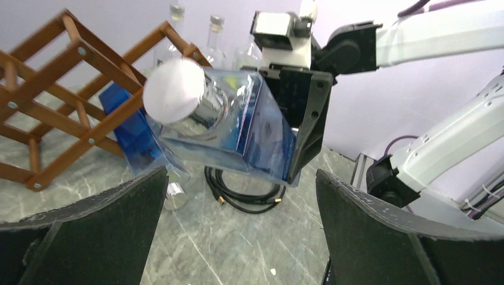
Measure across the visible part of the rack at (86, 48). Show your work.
Physical size ≈ 18.0 cm
Opposite edges: (44, 25), (111, 131)
Size in the image = √((111 − 44)² + (131 − 25)²) = 125 px
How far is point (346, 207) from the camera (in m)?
0.101
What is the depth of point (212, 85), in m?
0.133
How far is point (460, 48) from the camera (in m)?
0.299
